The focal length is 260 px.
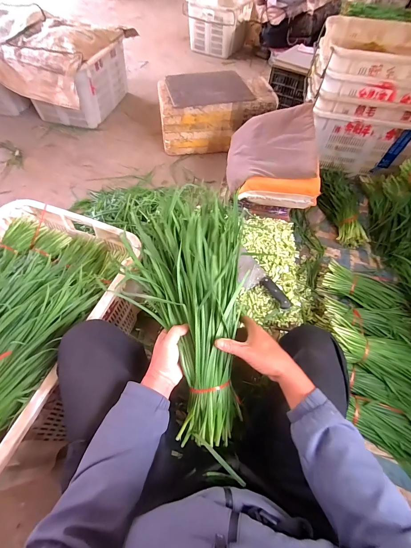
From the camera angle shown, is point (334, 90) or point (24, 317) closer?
point (24, 317)

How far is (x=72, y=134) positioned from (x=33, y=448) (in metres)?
1.813

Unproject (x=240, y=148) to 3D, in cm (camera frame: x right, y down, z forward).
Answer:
(15.6, -56.3, 118.5)

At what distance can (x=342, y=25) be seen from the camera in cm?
120.6

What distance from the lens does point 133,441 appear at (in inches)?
16.39

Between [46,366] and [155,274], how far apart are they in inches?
12.36

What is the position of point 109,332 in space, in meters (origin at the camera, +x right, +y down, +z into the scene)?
(-0.203, 0.124, 0.559)

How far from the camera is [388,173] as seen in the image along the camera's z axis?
4.442ft

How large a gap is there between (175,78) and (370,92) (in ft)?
3.345

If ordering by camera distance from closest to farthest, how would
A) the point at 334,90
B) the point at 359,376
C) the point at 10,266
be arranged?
the point at 10,266 < the point at 359,376 < the point at 334,90

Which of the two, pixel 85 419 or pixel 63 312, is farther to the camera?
pixel 63 312

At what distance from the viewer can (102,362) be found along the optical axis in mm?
527

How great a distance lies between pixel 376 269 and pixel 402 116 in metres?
0.681

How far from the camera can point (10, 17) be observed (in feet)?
5.817

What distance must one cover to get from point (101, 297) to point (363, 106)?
1348 millimetres

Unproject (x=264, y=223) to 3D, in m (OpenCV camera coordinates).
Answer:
(0.210, -0.181, 0.942)

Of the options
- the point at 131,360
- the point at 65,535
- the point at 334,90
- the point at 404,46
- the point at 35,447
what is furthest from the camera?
the point at 404,46

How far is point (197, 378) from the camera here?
505 millimetres

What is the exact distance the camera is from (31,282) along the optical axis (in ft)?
2.198

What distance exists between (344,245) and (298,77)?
1.176 meters

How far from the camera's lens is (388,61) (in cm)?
101.8

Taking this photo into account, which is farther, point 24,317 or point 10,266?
point 10,266

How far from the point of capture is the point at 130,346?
21.95 inches
